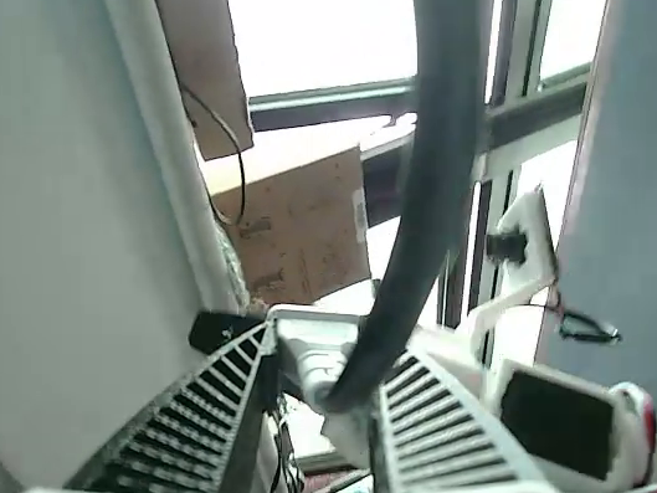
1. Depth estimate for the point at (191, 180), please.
475 mm
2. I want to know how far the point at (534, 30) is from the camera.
851 mm
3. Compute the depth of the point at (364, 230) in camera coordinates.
643 mm
